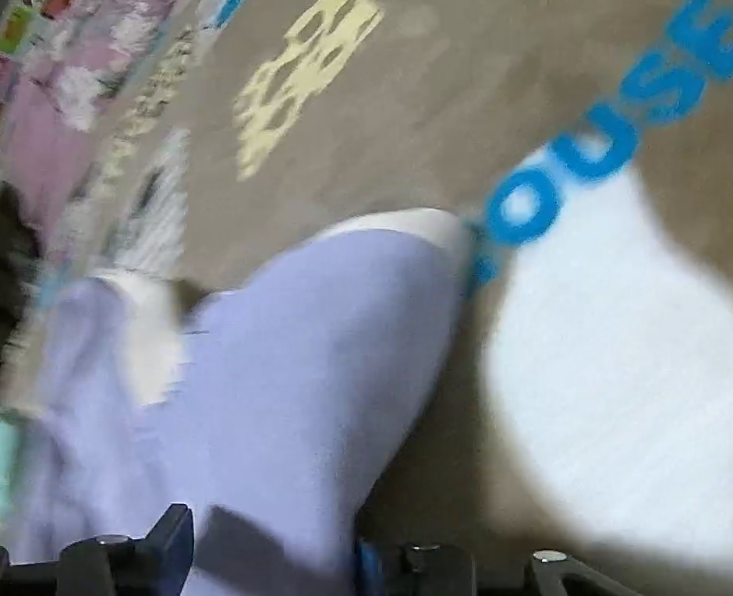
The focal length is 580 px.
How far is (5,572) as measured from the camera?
7.0cm

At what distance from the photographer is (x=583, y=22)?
0.188m

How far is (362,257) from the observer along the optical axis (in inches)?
6.02

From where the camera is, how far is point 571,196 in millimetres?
166

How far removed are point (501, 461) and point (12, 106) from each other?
1.880 metres

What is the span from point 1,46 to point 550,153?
6.293 feet

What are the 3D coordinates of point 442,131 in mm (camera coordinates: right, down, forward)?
(32, -67, 228)

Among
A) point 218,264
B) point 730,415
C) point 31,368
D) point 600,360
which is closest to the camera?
point 730,415

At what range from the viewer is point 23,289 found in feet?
5.943

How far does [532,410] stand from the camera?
14.9cm

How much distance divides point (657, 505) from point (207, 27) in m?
0.795

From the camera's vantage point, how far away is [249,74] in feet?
1.525

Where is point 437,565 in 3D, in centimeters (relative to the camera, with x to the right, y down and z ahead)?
(1.3, 4.3, 8.8)

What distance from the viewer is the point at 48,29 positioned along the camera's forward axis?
1425 mm

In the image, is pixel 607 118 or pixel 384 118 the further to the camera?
pixel 384 118

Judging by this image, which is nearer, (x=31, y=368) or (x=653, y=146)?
(x=653, y=146)

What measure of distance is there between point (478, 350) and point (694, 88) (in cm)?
10.5

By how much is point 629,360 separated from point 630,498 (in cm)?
3.4

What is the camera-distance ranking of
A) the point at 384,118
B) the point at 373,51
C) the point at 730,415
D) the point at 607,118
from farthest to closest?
the point at 373,51
the point at 384,118
the point at 607,118
the point at 730,415

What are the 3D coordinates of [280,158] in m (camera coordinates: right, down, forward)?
(-0.049, -0.084, 0.338)

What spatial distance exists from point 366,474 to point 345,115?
0.701 feet

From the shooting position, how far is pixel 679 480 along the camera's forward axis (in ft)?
0.368

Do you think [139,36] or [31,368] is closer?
[31,368]
